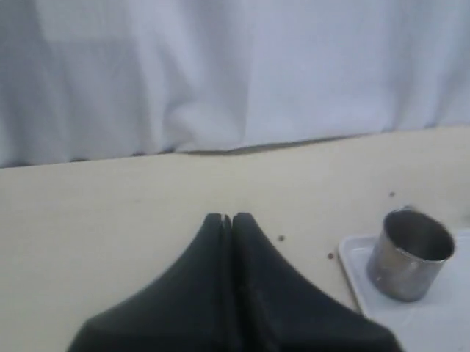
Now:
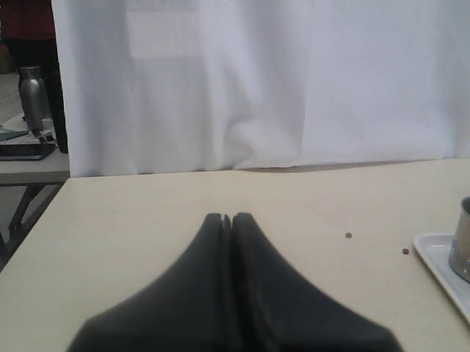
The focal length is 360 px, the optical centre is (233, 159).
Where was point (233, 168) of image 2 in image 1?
[174, 151]
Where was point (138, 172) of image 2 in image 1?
[69, 159]
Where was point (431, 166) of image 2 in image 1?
[368, 144]
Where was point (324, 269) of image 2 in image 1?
hidden
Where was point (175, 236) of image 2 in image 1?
[111, 245]
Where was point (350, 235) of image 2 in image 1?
[283, 238]
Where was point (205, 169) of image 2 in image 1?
[145, 152]
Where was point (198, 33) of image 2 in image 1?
[125, 12]
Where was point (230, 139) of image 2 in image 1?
[170, 124]
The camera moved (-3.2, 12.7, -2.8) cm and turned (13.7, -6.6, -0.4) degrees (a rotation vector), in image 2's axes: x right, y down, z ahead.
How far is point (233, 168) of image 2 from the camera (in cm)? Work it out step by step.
In image 1: (174, 151)
Lens distortion: small
Corrected for the turn = (174, 151) rotated by (-13.7, 6.6, 0.4) degrees = (215, 238)
Parallax in y = 238 − 168 = 70 px
Pixels from centre = 238 − 159 = 79 px
Depth = (focal length × move down − pixels from centre × move ahead) ÷ parallax = (360 × 12.7 − 79 × (-2.8)) ÷ 70 = (4572 − (-221.2)) ÷ 70 = 4793.2 ÷ 70 = 68.5 cm
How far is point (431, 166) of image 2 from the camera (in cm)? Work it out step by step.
In image 1: (368, 144)
Lens distortion: small
Corrected for the turn = (368, 144) rotated by (-13.7, 6.6, 0.4) degrees = (421, 234)
Parallax in y = 234 − 166 = 68 px
Pixels from centre = 234 − 159 = 75 px
Depth = (focal length × move down − pixels from centre × move ahead) ÷ parallax = (360 × 12.7 − 75 × (-2.8)) ÷ 68 = (4572 − (-210)) ÷ 68 = 4782 ÷ 68 = 70.3 cm
